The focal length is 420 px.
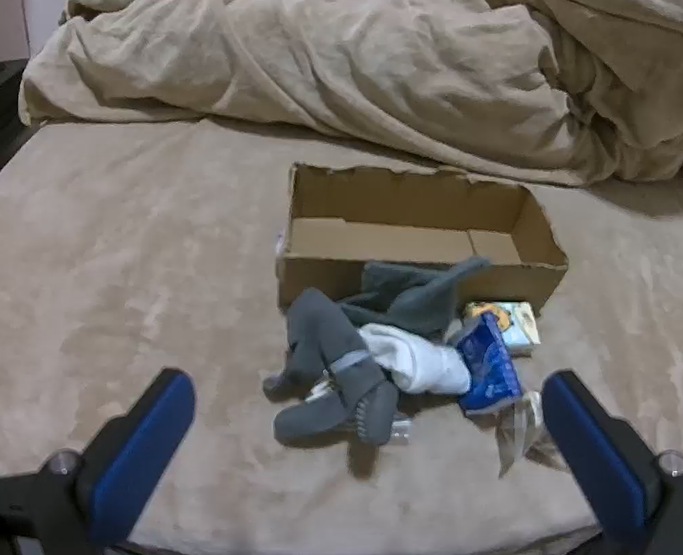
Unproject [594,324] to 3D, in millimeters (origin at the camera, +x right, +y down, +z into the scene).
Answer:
(265, 52, 383)

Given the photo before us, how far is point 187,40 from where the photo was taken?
1.548 feet

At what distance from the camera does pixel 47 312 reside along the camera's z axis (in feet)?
1.063

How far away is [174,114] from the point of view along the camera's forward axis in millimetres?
548

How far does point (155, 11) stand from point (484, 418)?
0.653m

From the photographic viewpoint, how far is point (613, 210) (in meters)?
0.532

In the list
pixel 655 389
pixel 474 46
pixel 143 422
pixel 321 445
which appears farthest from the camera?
pixel 474 46

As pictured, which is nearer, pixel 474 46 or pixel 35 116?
pixel 474 46

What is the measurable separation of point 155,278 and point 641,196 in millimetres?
734

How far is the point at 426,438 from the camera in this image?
302 mm

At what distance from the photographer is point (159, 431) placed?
0.305ft

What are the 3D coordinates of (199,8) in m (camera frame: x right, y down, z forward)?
(-0.204, -0.370, 0.472)

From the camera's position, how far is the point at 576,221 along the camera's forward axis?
1.639ft

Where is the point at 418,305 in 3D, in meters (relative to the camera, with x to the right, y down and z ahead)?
(0.052, 0.019, 0.280)

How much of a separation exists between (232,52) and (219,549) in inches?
21.20

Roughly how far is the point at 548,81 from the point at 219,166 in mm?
464

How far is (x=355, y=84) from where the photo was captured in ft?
1.626

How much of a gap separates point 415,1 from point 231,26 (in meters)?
0.289

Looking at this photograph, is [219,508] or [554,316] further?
[554,316]

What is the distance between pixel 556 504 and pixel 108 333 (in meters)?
0.404

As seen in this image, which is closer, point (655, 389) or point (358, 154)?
point (655, 389)

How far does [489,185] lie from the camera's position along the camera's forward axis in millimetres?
409

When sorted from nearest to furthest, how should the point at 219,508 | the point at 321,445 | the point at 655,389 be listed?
1. the point at 219,508
2. the point at 321,445
3. the point at 655,389
